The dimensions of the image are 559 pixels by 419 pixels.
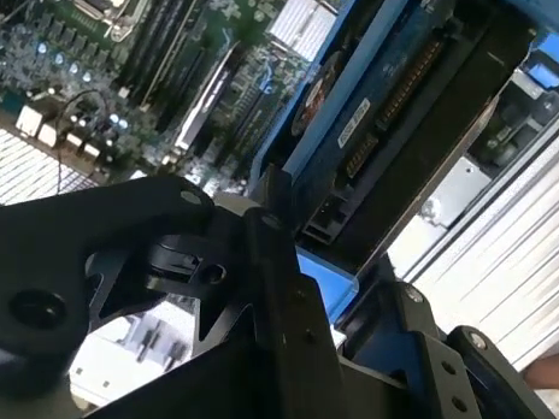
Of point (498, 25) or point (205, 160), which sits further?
point (205, 160)

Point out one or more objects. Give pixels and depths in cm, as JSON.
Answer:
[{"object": "disk", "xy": [402, 114], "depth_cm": 12.0}]

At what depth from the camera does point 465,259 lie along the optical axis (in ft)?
1.657

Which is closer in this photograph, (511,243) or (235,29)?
(235,29)

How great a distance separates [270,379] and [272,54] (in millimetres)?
372

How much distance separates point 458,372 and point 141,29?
0.398 m

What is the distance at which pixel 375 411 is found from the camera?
80mm

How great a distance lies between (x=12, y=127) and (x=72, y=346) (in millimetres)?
430

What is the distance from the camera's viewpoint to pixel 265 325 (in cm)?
8.2

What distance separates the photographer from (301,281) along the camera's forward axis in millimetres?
95

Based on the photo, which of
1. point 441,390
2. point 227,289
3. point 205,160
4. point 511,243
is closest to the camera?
point 441,390

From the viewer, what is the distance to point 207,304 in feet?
0.347

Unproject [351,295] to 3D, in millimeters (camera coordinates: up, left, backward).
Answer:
(-24, -20, -129)

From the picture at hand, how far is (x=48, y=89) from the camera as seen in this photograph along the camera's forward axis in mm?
436

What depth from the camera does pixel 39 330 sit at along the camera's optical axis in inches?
2.59

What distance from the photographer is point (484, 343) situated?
110mm

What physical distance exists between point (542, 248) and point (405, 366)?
468 millimetres

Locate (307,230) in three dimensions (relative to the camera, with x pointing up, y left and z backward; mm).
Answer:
(-6, -8, -130)
